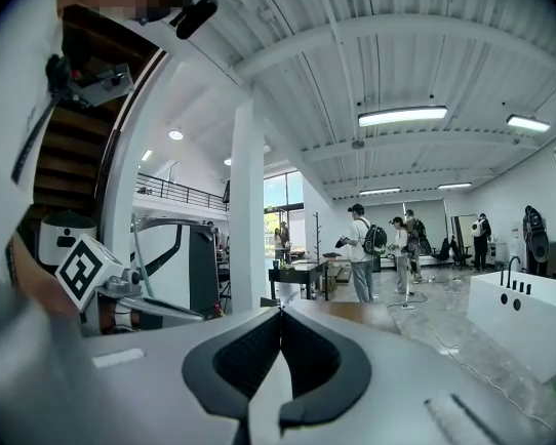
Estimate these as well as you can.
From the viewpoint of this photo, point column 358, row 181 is 376 cm away.
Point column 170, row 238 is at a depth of 106 cm.
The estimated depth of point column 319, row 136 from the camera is 242 cm.
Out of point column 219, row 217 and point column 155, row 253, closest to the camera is point column 155, row 253.
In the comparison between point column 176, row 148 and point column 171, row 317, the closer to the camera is point column 171, row 317.
